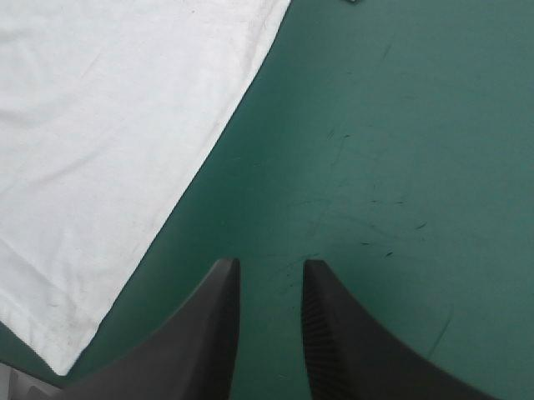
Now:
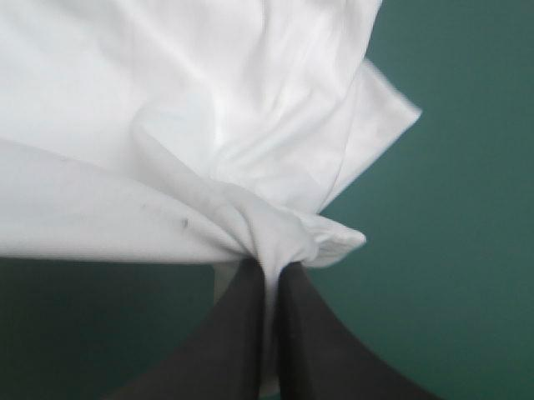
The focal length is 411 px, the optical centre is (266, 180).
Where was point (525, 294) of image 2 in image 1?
out of view
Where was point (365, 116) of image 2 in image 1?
out of view
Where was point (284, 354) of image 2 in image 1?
on the gripper
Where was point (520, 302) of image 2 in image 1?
out of view
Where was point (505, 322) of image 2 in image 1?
out of view
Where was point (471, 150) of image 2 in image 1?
out of view
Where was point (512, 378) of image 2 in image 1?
out of view
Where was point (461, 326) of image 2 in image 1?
out of view
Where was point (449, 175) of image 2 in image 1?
out of view
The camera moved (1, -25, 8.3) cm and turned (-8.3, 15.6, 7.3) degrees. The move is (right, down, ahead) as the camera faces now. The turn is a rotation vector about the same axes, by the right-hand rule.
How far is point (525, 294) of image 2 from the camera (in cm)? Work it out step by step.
Match in image 1: out of view, so can't triangulate
Estimated depth: about 25.9 cm
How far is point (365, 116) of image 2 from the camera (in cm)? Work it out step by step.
Match in image 1: out of view, so can't triangulate
Estimated depth: about 26.3 cm
